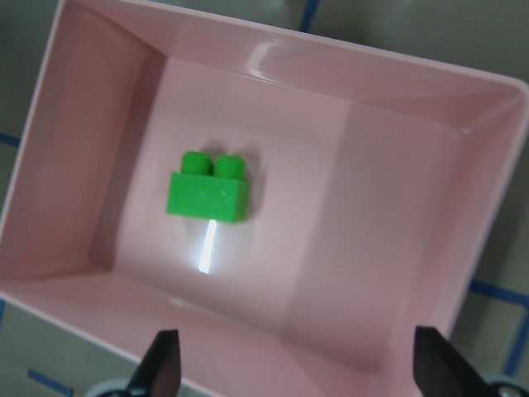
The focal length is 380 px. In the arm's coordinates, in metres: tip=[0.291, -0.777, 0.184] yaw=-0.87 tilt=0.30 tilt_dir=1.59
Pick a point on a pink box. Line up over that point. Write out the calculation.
Pink box: pixel (381, 153)
Spot straight below the gripper: (329, 279)
Gap right in the image ≈ 0.047 m
Gap up in the image ≈ 0.105 m
Image right, in the arm's axes = (cos(yaw), sin(yaw)) = (cos(-0.87), sin(-0.87)) = (0.645, -0.764)
Image up, in the arm's axes = (-sin(yaw), cos(yaw)) = (0.764, 0.645)
Move = gap right × image right + gap up × image up = 0.047 × (0.645, -0.764) + 0.105 × (0.764, 0.645) = (0.111, 0.032) m
New position = tip + move = (0.291, -0.777) + (0.111, 0.032) = (0.402, -0.745) m
Length of the move = √(0.111² + 0.032²) = 0.116 m
Lined up before moving (within 0.02 m)? 0.116 ≥ 0.02, so no
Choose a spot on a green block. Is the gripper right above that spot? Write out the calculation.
Green block: pixel (208, 192)
Spot straight below the gripper: (329, 279)
Gap right in the image ≈ -0.095 m
Gap up in the image ≈ 0.076 m
Image right, in the arm's axes = (cos(yaw), sin(yaw)) = (cos(-0.87), sin(-0.87)) = (0.645, -0.764)
Image up, in the arm's axes = (-sin(yaw), cos(yaw)) = (0.764, 0.645)
Move = gap right × image right + gap up × image up = -0.095 × (0.645, -0.764) + 0.076 × (0.764, 0.645) = (-0.003, 0.122) m
New position = tip + move = (0.291, -0.777) + (-0.003, 0.122) = (0.288, -0.655) m
Length of the move = √((-0.003)² + 0.122²) = 0.122 m
Lined up (within 0.02 m)? 0.122 ≥ 0.02, so no
